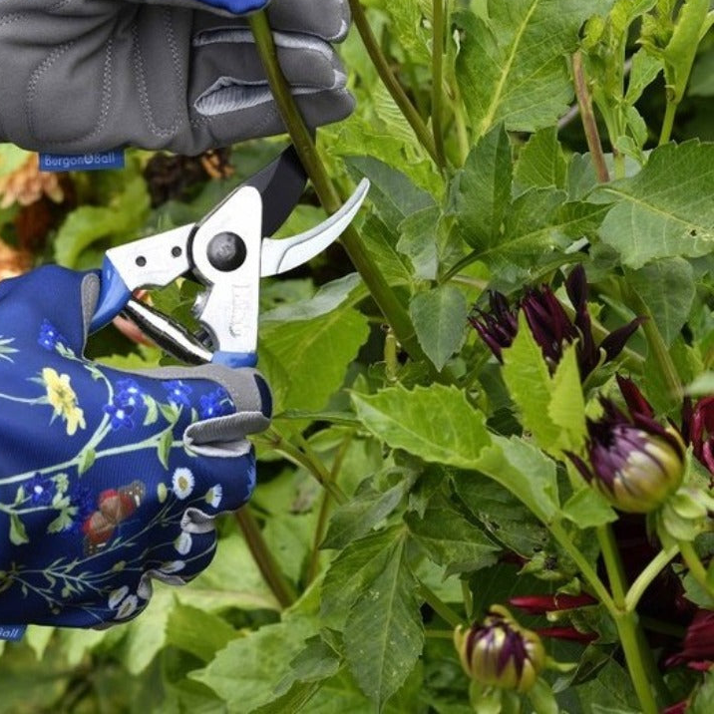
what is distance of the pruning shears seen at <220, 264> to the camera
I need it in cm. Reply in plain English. From the lens, the pruning shears seen at <220, 264> is about 94.3 cm away.
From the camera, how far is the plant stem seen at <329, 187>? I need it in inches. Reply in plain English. Relative to the camera, the plant stem seen at <329, 187> sits at a depth of 36.1 in.
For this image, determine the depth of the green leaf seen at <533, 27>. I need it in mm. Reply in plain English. The green leaf seen at <533, 27> is at a depth of 898 mm.
